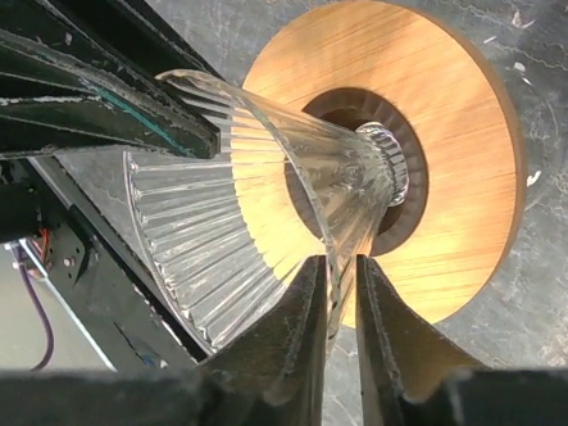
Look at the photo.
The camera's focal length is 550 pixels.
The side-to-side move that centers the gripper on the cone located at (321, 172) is 0.5 cm to the left.
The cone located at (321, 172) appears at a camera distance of 14.4 cm.
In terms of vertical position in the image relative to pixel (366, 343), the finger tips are further up.
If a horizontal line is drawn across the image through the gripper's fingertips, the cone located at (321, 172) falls above it.
